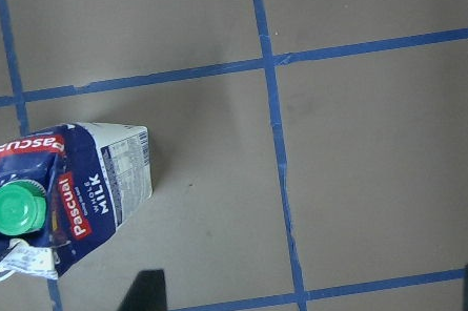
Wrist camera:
left shift needed to align gripper with the milk? Yes.
Along the approach vector, what's the offset from the TCP to the milk? Give it in cm. Digits only. 13.4
